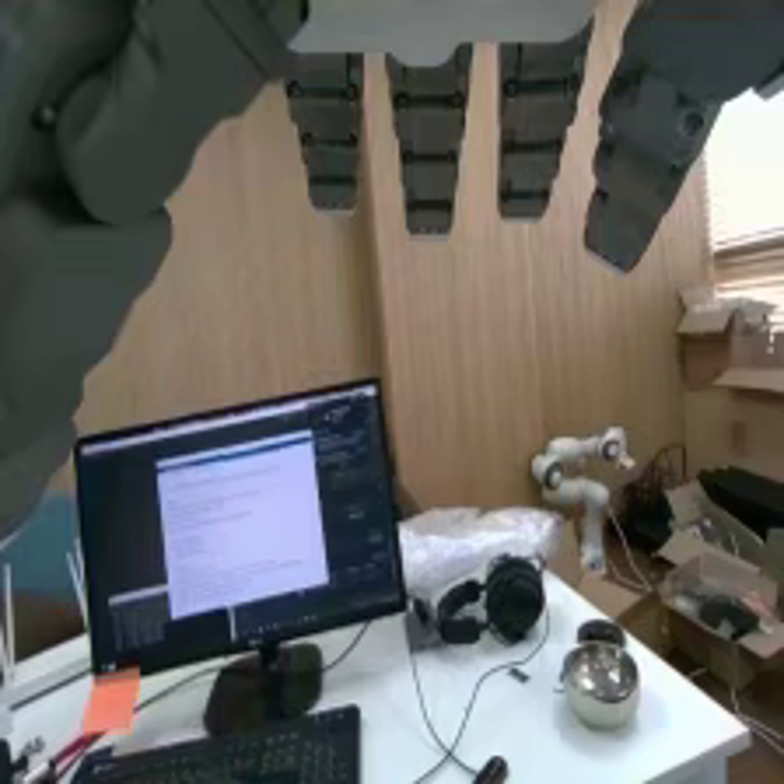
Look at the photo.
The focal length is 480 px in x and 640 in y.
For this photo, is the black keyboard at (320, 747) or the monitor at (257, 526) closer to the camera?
black keyboard

